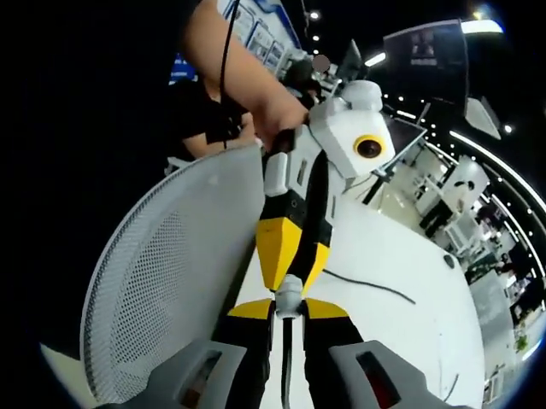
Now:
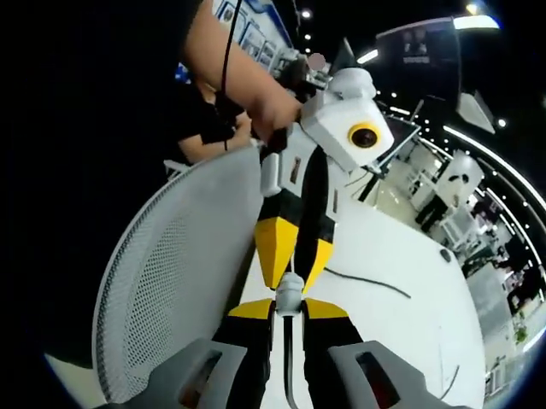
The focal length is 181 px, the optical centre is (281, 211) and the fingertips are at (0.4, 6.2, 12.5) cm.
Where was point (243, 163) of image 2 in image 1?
[243, 162]
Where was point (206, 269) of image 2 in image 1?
[203, 267]
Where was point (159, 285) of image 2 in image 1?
[152, 282]
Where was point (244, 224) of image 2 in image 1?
[244, 223]
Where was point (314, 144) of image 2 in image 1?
[319, 149]
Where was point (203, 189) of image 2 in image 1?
[202, 186]
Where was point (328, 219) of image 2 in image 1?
[327, 224]
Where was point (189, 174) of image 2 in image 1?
[187, 170]
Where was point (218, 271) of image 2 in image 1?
[215, 269]
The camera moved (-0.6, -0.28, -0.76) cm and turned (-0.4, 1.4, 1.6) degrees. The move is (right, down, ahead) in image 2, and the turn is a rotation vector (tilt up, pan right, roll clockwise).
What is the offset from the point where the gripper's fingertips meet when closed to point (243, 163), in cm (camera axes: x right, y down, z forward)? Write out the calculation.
Match in image 1: (243, 162)
Lens distortion: small
With the camera's turn undone = (243, 162) rotated by (0.4, -1.4, -1.6) degrees = (237, 162)
Disparity in x = 237 - 243 = -6 px, too small to triangulate
Depth by eye ≈ 32.3 cm
Right of the camera ≈ -7.0 cm
Down from the camera ≈ -9.0 cm
From the fingertips = (right, down, depth) - fingertips = (-7.0, -9.0, 32.3) - (0.4, 6.2, 12.5) = (-7.4, -15.2, 19.8) cm
Between the fingers? no
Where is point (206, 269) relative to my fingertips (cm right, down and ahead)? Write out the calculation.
Match in image 1: (203, 267)
Lens distortion: small
With the camera's turn undone = (203, 267) rotated by (0.4, -1.4, -1.6) degrees = (199, 268)
Disparity in x = 199 - 206 = -7 px, too small to triangulate
Depth by eye ≈ 24.4 cm
Right of the camera ≈ -11.2 cm
Down from the camera ≈ 8.6 cm
From the fingertips = (right, down, depth) - fingertips = (-11.2, 8.6, 24.4) - (0.4, 6.2, 12.5) = (-11.6, 2.4, 11.9) cm
Between the fingers? no
